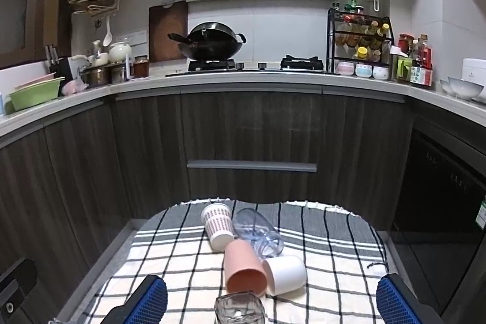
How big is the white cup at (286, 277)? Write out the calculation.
Real size ≈ 6.5 cm
Edges: (281, 255), (290, 291)
Size in pixels = √((290 − 281)² + (291 − 255)²) = 37 px
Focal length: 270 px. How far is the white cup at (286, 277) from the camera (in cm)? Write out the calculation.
Distance from the camera = focal length × real size / size in pixels = 270 × 6.5 / 37 = 47.4 cm
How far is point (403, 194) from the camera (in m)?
1.146
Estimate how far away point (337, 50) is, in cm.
134.7
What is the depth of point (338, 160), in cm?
117.7
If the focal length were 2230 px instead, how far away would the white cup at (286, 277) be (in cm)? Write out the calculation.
Distance from the camera = focal length × real size / size in pixels = 2230 × 6.5 / 37 = 391.8 cm
